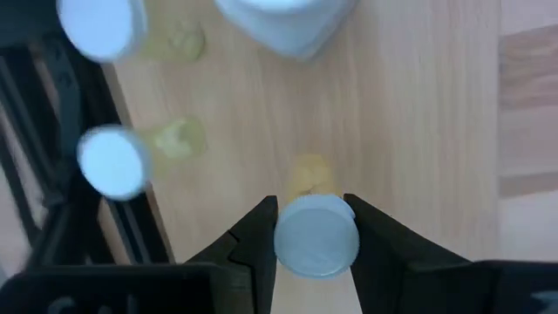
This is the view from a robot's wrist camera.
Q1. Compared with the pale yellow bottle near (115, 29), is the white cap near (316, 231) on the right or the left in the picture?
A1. right

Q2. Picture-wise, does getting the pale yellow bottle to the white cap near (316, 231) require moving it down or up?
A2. down

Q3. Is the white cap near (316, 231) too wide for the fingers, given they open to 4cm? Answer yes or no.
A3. No.

